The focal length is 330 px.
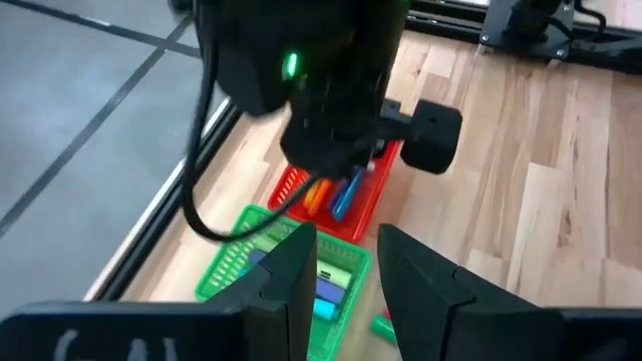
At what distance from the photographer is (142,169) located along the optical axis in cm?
149.5

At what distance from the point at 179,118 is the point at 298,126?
62.64 inches

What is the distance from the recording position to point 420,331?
0.072 metres

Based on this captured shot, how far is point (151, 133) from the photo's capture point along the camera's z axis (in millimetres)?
1591

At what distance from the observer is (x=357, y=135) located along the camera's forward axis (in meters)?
0.220

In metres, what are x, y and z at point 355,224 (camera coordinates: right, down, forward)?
(0.040, 0.050, 0.402)

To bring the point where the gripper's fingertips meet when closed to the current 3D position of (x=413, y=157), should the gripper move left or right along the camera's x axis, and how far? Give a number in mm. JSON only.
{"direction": "right", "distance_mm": 62}

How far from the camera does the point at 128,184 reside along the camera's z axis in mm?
1466

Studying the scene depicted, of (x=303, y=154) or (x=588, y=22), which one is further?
(x=588, y=22)

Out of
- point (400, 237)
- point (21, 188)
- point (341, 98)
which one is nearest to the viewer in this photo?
point (400, 237)

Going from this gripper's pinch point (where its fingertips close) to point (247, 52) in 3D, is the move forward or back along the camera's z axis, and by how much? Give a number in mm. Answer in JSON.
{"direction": "forward", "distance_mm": 36}

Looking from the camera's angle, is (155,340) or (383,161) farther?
(383,161)

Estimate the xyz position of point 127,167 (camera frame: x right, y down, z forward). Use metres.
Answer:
(-0.912, -0.072, 1.509)

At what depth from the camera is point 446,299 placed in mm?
61

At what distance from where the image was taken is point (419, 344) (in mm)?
73

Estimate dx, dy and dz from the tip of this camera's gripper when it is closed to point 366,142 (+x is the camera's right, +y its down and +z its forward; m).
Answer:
(0.020, -0.047, 0.114)

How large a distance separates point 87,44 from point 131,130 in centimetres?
84.2

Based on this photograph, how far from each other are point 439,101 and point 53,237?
1.635 m

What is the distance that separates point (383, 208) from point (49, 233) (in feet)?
5.236

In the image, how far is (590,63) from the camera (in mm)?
483

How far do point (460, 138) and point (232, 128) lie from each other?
33.2cm

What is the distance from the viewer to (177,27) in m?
1.969

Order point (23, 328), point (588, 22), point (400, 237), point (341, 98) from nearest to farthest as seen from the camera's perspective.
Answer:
point (23, 328), point (400, 237), point (341, 98), point (588, 22)

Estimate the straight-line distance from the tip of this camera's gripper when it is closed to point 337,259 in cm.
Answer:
26.5

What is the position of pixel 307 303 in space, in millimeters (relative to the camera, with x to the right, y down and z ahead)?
(-4, 30, 82)

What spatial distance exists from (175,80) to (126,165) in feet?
1.786

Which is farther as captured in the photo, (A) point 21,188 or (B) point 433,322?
(A) point 21,188
